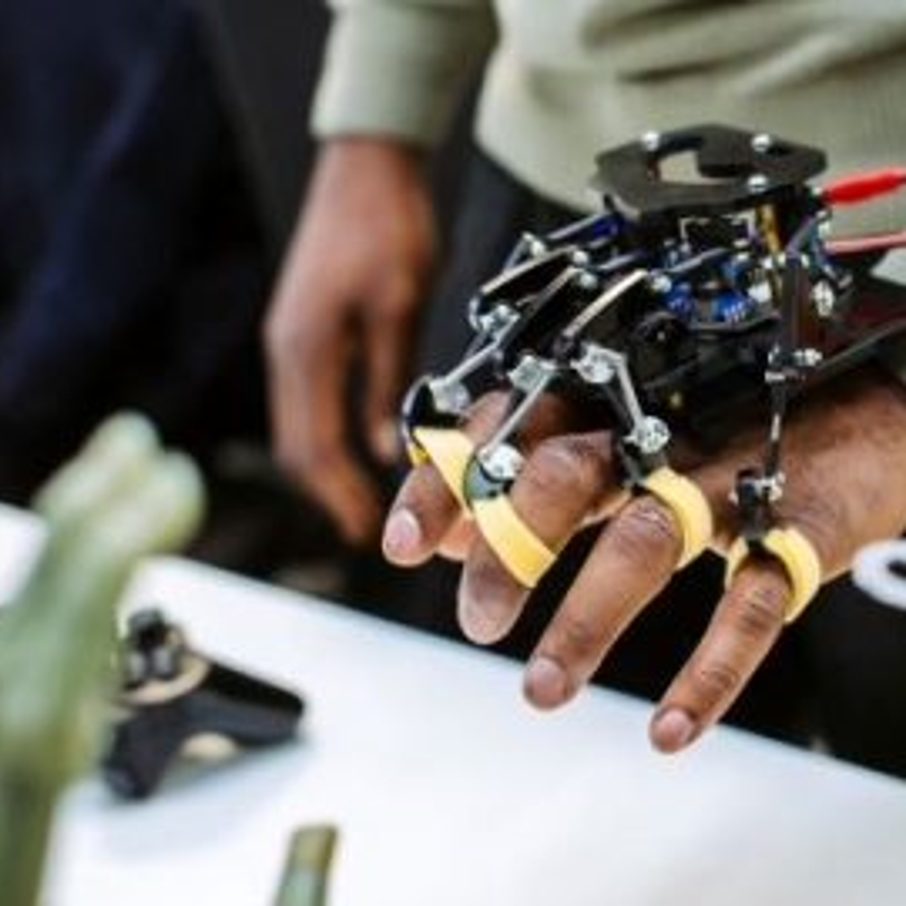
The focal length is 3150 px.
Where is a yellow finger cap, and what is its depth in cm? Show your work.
Position in the image: (790, 562)
Endpoints: (736, 538), (820, 582)
Size in pixels = √((820 − 736)² + (582 − 538)²) = 95 px
Real size ≈ 2.3 cm
Distance from the camera = focal length × real size ÷ size in pixels = 3150 × 2.3 ÷ 95 = 76.3 cm
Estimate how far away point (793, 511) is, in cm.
78.8
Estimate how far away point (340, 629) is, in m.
0.967
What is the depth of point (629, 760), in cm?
88.7
